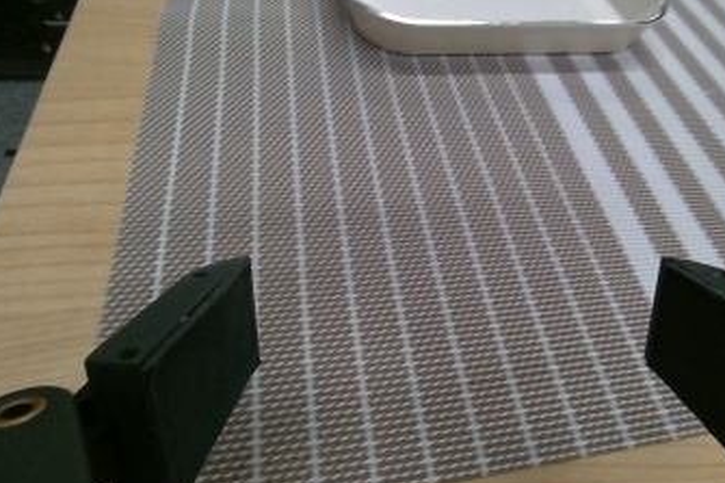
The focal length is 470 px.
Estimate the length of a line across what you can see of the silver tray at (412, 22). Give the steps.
True size ≈ 12.8 cm
Opposite edges: (356, 23), (650, 23)
Size in the image = 650 - 356 = 294 px
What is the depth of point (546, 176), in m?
0.166
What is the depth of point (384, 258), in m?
0.139
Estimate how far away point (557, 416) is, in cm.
11.8
